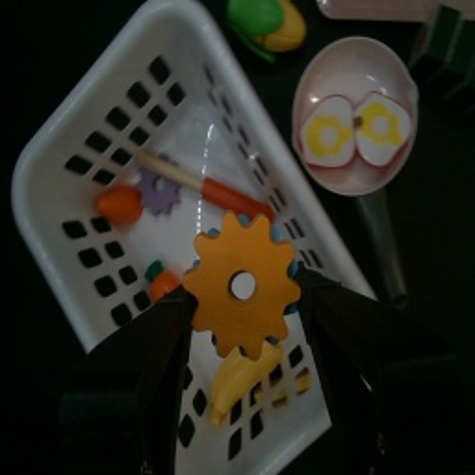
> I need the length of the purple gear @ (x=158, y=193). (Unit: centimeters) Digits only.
4.6
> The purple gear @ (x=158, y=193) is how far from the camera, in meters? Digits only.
0.335
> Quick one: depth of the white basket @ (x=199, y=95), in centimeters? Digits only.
31.3
